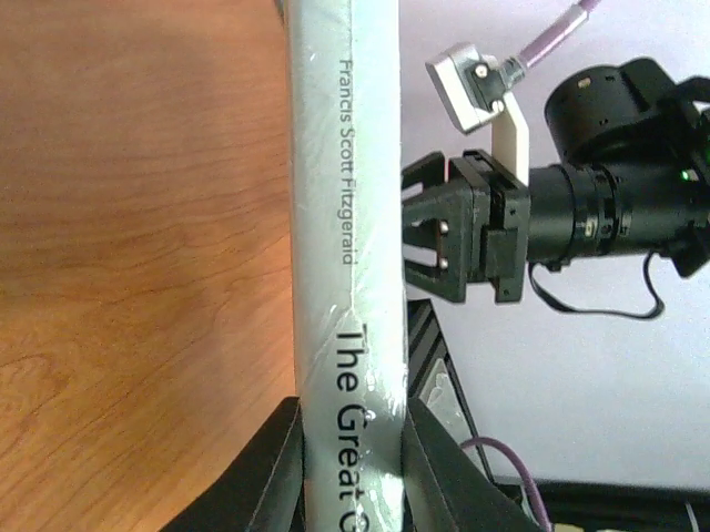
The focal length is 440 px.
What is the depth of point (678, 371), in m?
0.427
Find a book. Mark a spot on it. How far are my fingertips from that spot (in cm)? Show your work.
Where the fingertips would meet: pixel (354, 424), depth ≈ 9.5 cm
Book: pixel (344, 41), depth ≈ 8.2 cm
Forward = object depth - fingertip depth = 8.2 - 9.5 = -1.3 cm
Right of the fingertips ≈ -0.2 cm
Down from the fingertips ≈ -7.8 cm
Total distance = √(forward² + right² + down²) = √((-1.3)² + (-0.2)² + (-7.8)²) = 7.9 cm
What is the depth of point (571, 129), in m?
0.278
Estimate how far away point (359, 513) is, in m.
0.082
